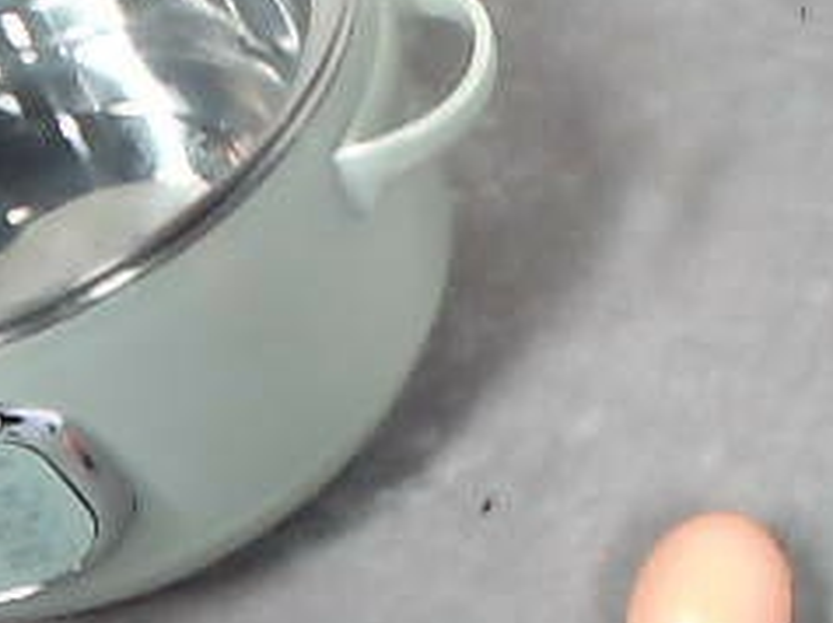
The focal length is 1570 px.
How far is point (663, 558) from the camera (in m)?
0.426
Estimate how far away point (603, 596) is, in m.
0.458
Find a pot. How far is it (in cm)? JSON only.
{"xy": [246, 390], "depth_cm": 42.1}
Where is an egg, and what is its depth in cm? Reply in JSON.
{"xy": [708, 614], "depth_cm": 41.0}
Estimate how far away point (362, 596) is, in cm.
46.8
